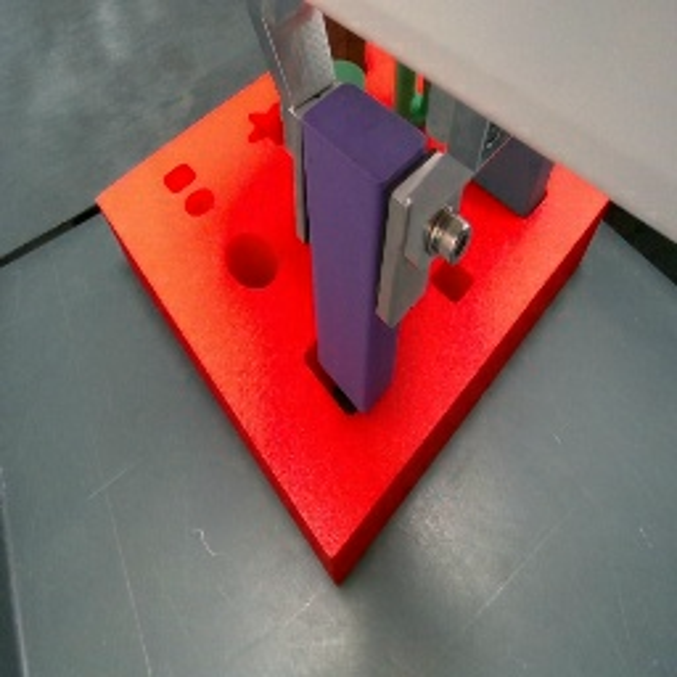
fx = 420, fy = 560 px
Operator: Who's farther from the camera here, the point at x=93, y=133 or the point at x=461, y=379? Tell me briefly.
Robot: the point at x=93, y=133
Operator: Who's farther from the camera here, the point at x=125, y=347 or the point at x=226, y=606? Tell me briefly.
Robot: the point at x=125, y=347
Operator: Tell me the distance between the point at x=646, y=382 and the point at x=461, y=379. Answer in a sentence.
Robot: They're about 13.4 cm apart.
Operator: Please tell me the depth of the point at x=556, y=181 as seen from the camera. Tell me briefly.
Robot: Around 24.8 cm.
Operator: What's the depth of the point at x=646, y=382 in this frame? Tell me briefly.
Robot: Around 24.4 cm.
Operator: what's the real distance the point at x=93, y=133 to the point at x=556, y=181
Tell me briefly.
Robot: Approximately 33.8 cm.
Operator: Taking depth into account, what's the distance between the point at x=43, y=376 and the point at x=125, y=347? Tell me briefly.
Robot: About 5.4 cm, straight-line.
